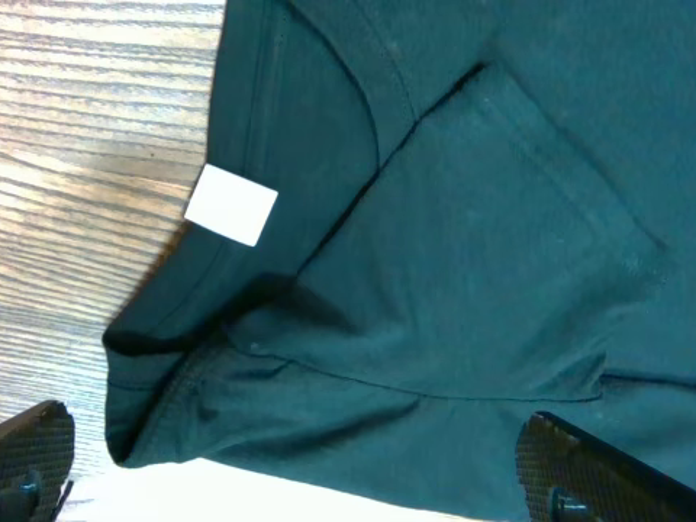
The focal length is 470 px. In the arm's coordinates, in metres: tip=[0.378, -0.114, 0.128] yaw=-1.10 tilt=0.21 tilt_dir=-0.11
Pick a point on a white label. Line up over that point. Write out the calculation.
White label: pixel (231, 202)
Going straight down, the gripper lands at: (264, 255)
Offset right in the image ≈ -0.015 m
Offset up in the image ≈ 0.026 m
Image right, in the arm's axes = (cos(yaw), sin(yaw)) = (cos(-1.10), sin(-1.10)) = (0.454, -0.891)
Image up, in the arm's axes = (-sin(yaw), cos(yaw)) = (0.891, 0.454)
Move = offset right × image right + offset up × image up = -0.015 × (0.454, -0.891) + 0.026 × (0.891, 0.454) = (0.016, 0.025) m
Target = tip + move = (0.378, -0.114) + (0.016, 0.025) = (0.394, -0.089) m
Length of the move = √(0.016² + 0.025²) = 0.030 m
Already lined up (within 0.02 m)? 0.030 ≥ 0.02, so no
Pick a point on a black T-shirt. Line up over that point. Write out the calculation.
Black T-shirt: pixel (498, 270)
Going straight down, the gripper lands at: (264, 255)
Offset right in the image ≈ 0.115 m
Offset up in the image ≈ -0.009 m
Image right, in the arm's axes = (cos(yaw), sin(yaw)) = (cos(-1.10), sin(-1.10)) = (0.454, -0.891)
Image up, in the arm's axes = (-sin(yaw), cos(yaw)) = (0.891, 0.454)
Move = offset right × image right + offset up × image up = 0.115 × (0.454, -0.891) + (-0.009) × (0.891, 0.454) = (0.044, -0.107) m
Target = tip + move = (0.378, -0.114) + (0.044, -0.107) = (0.422, -0.221) m
Length of the move = √(0.044² + (-0.107)²) = 0.116 m
Already lined up (within 0.02 m)? 0.116 ≥ 0.02, so no
